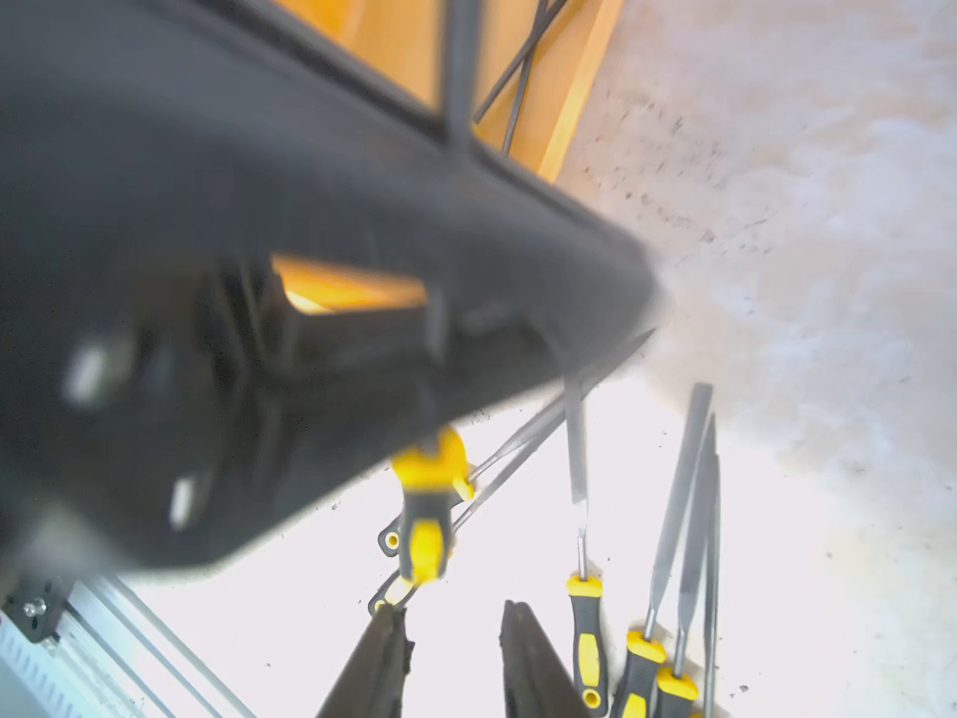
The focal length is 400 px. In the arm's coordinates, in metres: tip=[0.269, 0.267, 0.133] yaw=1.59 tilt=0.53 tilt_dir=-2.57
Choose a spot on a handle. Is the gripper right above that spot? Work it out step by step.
Handle: pixel (584, 592)
Going straight down, the gripper lands at: (526, 474)
Error right in the image ≈ 0.029 m
Error up in the image ≈ -0.052 m
Image right, in the arm's axes = (cos(yaw), sin(yaw)) = (cos(1.59), sin(1.59)) = (-0.019, 1.000)
Image up, in the arm's axes = (-sin(yaw), cos(yaw)) = (-1.000, -0.019)
Move = error right × image right + error up × image up = 0.029 × (-0.019, 1.000) + (-0.052) × (-1.000, -0.019) = (0.051, 0.030) m
Target = tip + move = (0.269, 0.267) + (0.051, 0.030) = (0.320, 0.297) m
Distance to move = √(0.051² + 0.030²) = 0.059 m
Lined up (within 0.02 m)? 0.059 ≥ 0.02, so no
